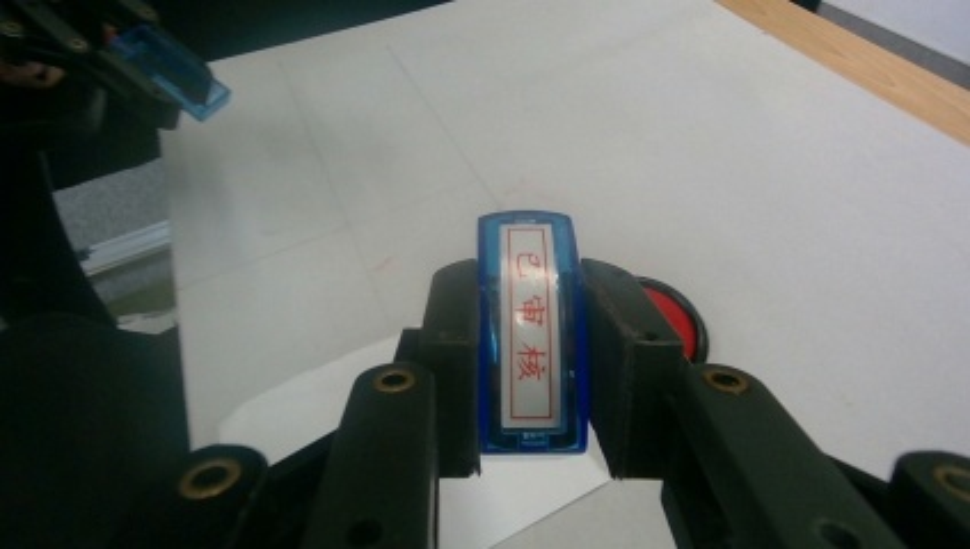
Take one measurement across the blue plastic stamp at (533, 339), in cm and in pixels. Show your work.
Physical size ≈ 4.4 cm
Edge pixels: (533, 211), (533, 451)
Size in pixels = 451 - 211 = 240 px
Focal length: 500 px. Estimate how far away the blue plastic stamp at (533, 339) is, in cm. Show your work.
Distance from the camera = focal length · physical size / size in pixels = 500 · 4.4 / 240 = 9.2 cm
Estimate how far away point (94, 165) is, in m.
1.174
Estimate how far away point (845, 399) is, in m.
0.233
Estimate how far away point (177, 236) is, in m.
0.320
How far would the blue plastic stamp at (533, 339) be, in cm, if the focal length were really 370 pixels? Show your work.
Distance from the camera = focal length · physical size / size in pixels = 370 · 4.4 / 240 = 6.8 cm
